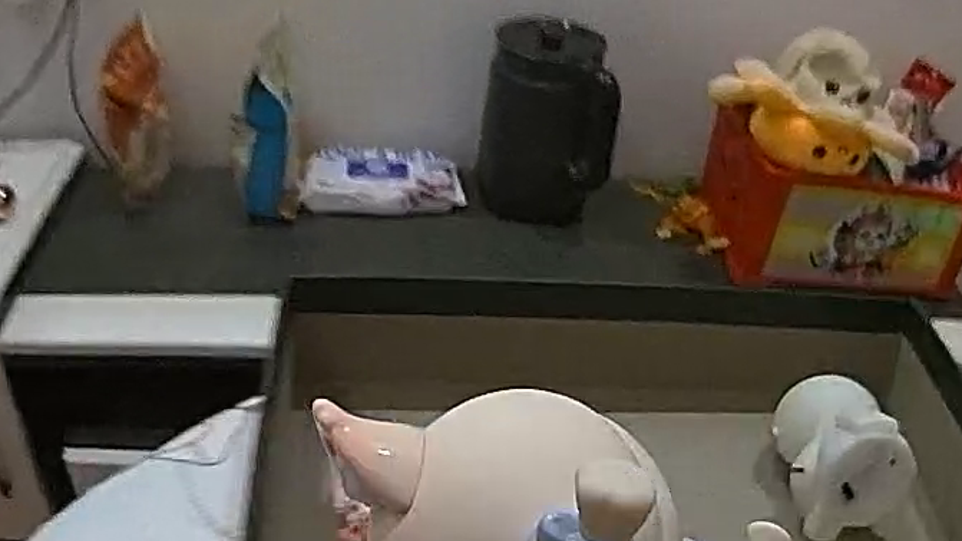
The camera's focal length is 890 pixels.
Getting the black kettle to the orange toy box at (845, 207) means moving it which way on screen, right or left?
right

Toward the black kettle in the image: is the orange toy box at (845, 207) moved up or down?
up

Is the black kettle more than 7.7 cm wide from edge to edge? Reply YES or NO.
YES

